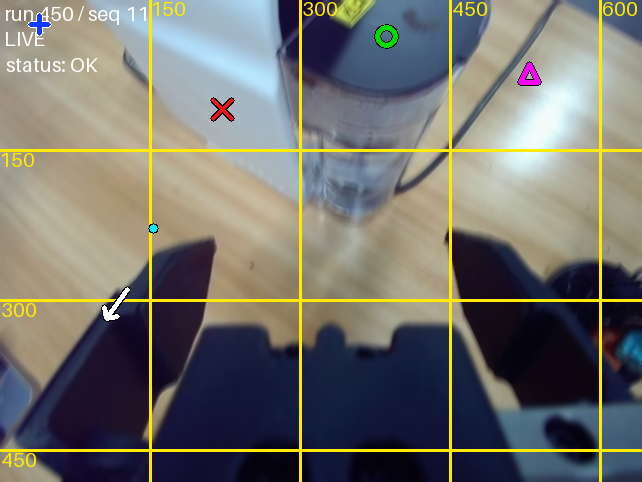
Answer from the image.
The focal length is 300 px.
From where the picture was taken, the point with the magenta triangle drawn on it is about 334 millimetres away.
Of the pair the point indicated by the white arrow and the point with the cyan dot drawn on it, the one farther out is the point with the cyan dot drawn on it.
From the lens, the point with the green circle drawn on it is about 134 millimetres away.
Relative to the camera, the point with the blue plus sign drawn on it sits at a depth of 365 millimetres.
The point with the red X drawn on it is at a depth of 211 millimetres.
